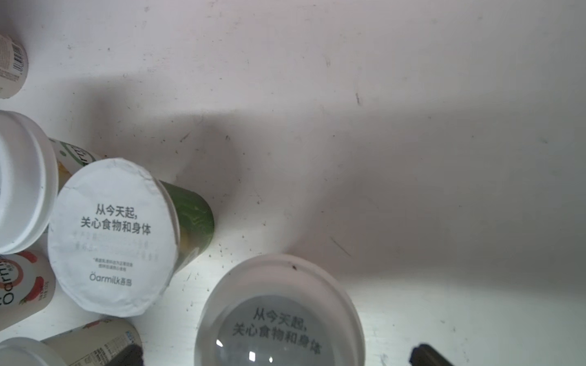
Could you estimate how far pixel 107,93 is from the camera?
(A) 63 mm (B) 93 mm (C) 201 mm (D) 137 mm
C

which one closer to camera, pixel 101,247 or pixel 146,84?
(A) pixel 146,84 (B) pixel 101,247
B

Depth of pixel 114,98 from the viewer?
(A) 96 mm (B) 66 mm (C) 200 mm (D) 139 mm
C

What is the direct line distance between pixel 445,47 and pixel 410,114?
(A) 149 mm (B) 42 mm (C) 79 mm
B

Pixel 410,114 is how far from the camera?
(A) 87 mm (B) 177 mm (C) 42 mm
B

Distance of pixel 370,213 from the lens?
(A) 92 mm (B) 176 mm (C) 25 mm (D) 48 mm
B

